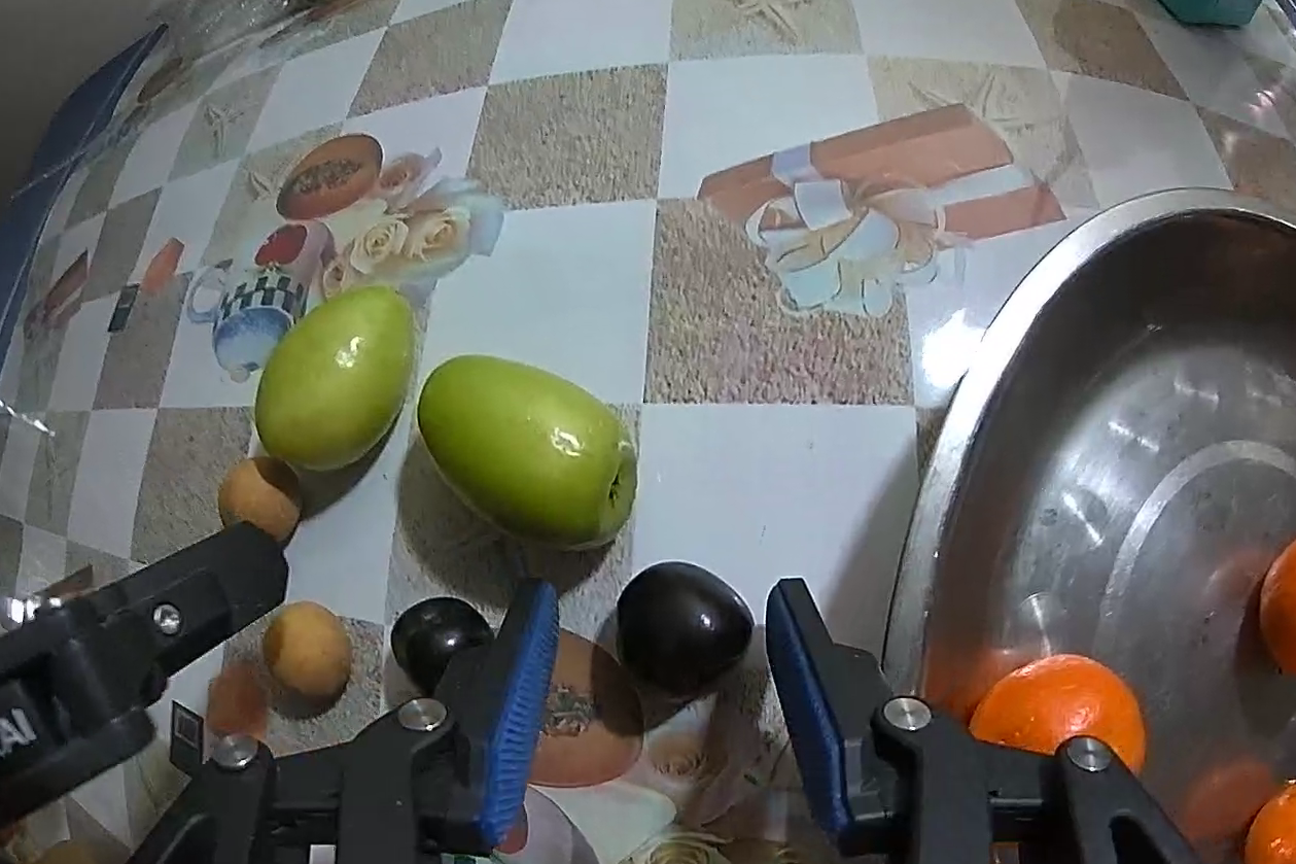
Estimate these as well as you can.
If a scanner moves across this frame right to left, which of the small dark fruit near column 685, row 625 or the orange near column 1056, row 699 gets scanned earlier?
the orange
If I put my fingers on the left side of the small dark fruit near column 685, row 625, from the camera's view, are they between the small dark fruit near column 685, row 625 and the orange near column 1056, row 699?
no
